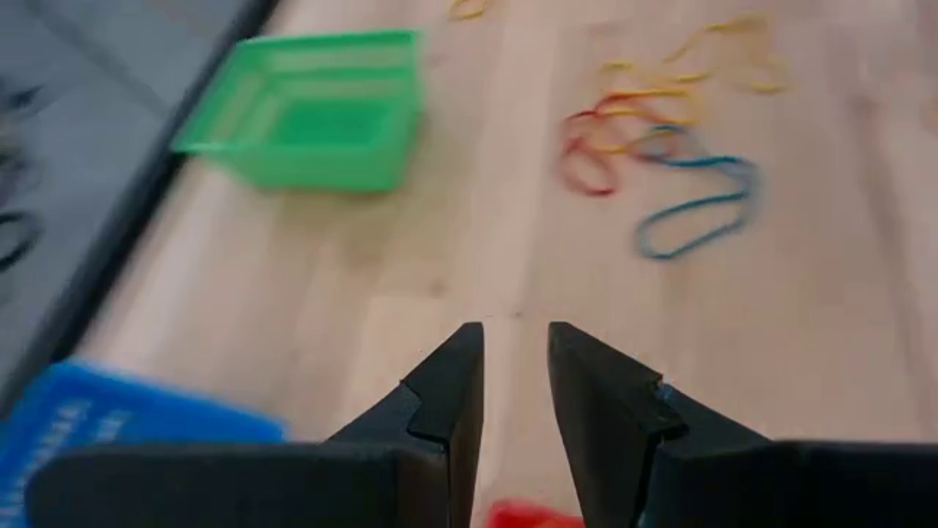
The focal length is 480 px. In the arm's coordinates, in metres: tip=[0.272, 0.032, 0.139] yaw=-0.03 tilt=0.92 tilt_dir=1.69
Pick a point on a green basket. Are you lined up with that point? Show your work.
Green basket: at (304, 119)
Going straight down, the gripper lands at: (553, 462)
Gap right in the picture ≈ -0.177 m
Gap up in the picture ≈ 0.269 m
Picture right, in the arm's axes = (cos(yaw), sin(yaw)) = (cos(-0.03), sin(-0.03)) = (1.000, -0.030)
Picture up, in the arm's axes = (-sin(yaw), cos(yaw)) = (0.030, 1.000)
Move = gap right × picture right + gap up × picture up = -0.177 × (1.000, -0.030) + 0.269 × (0.030, 1.000) = (-0.169, 0.274) m
Goal = tip + move = (0.272, 0.032) + (-0.169, 0.274) = (0.103, 0.306) m
Distance to move = √((-0.169)² + 0.274²) = 0.322 m
Lined up (within 0.02 m)? 0.322 ≥ 0.02, so no
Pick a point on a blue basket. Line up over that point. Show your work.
Blue basket: at (82, 408)
Going straight down, the gripper lands at: (553, 462)
Gap right in the picture ≈ -0.253 m
Gap up in the picture ≈ 0.031 m
Picture right, in the arm's axes = (cos(yaw), sin(yaw)) = (cos(-0.03), sin(-0.03)) = (1.000, -0.030)
Picture up, in the arm's axes = (-sin(yaw), cos(yaw)) = (0.030, 1.000)
Move = gap right × picture right + gap up × picture up = -0.253 × (1.000, -0.030) + 0.031 × (0.030, 1.000) = (-0.252, 0.039) m
Goal = tip + move = (0.272, 0.032) + (-0.252, 0.039) = (0.020, 0.071) m
Distance to move = √((-0.252)² + 0.039²) = 0.255 m
Lined up already (within 0.02 m)? 0.255 ≥ 0.02, so no
